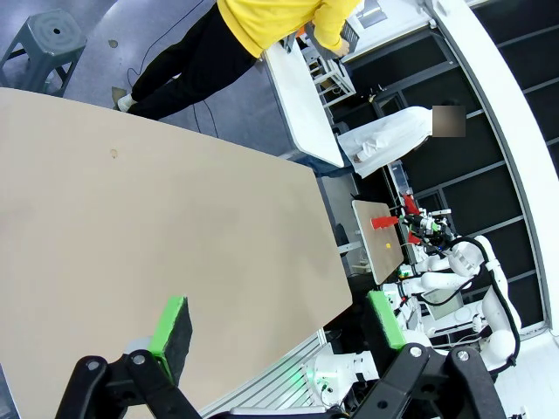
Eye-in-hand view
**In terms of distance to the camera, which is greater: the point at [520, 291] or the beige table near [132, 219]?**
the point at [520, 291]

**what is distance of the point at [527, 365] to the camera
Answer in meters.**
2.669 meters

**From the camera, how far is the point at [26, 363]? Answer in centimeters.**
28.1 centimeters

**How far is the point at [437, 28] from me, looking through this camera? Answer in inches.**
145.8 inches

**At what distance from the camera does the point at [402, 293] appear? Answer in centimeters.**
208.7 centimeters

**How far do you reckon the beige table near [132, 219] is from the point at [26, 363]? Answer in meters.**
0.309 meters

